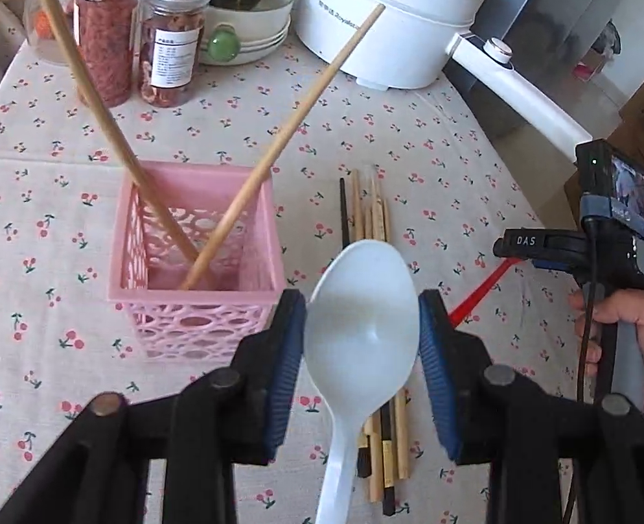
Between the pink basket @ (195, 275) and the white spoon @ (362, 314), the one more in the foreground is the white spoon.
In this image, the depth of the surface at (267, 87) is roughly 39cm.
Measured from the camera, the surface at (128, 63) is 29cm away.
The surface at (266, 443) sits 7cm from the camera.
In camera coordinates, the surface at (609, 338) has a depth of 21cm.
The Euclidean distance from the pink basket @ (195, 275) to the white spoon @ (362, 314) measures 10cm.
In camera coordinates, the surface at (413, 10) has a depth of 35cm.
Between the surface at (235, 30) and the surface at (441, 486), the one that comes first in depth is the surface at (441, 486).
